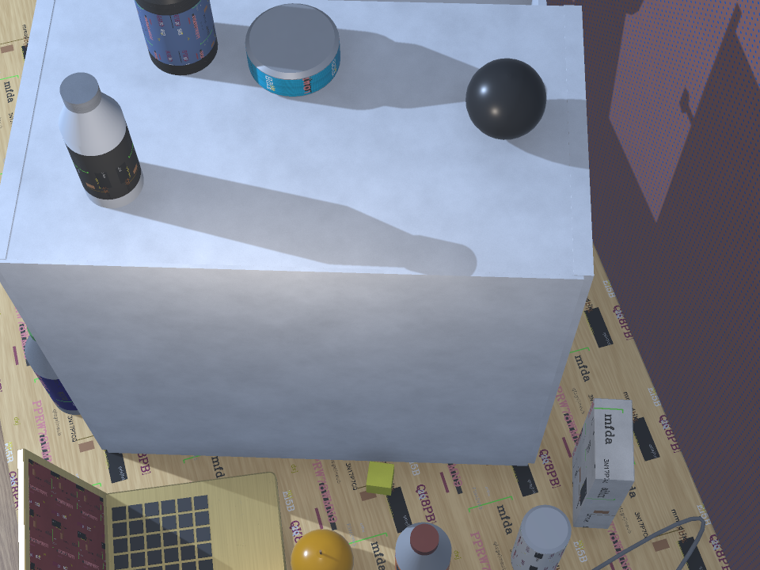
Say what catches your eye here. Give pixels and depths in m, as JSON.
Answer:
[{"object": "bottle", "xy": [423, 548], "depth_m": 1.306}, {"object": "ball", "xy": [506, 99], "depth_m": 1.073}]

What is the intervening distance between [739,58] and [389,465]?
0.599 meters

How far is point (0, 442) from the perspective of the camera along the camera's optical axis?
7.234 feet

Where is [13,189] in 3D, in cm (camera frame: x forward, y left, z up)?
(111.0, 32.0, 8.3)

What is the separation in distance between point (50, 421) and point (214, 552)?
0.875ft

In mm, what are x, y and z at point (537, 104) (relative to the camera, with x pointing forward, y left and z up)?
(1083, -134, 155)

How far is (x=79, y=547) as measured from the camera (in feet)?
4.537

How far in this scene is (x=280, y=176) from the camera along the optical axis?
1.114m

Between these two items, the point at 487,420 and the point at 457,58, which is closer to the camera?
the point at 457,58

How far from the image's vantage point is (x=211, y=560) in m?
1.443

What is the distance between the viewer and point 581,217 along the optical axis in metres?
1.094

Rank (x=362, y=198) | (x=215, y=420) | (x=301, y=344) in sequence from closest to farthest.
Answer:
(x=362, y=198) < (x=301, y=344) < (x=215, y=420)

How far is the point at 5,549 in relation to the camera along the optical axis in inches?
83.45

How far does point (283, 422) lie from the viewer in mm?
1401

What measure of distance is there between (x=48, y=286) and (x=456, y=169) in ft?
1.224

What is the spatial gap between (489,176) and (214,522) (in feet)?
1.916

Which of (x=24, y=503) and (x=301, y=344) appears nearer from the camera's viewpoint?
(x=301, y=344)

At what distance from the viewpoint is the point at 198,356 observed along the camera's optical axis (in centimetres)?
124.4
